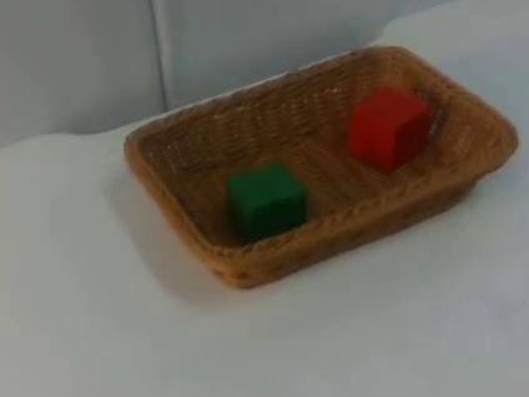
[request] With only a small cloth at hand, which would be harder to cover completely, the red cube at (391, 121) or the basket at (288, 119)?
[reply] The basket.
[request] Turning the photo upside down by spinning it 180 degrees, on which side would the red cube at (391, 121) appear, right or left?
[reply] Left.
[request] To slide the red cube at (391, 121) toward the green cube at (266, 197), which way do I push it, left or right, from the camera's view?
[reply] Left.
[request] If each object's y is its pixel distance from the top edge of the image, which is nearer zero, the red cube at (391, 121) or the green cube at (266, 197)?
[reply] The red cube.
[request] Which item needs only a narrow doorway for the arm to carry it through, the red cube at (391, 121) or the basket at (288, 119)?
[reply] The red cube.
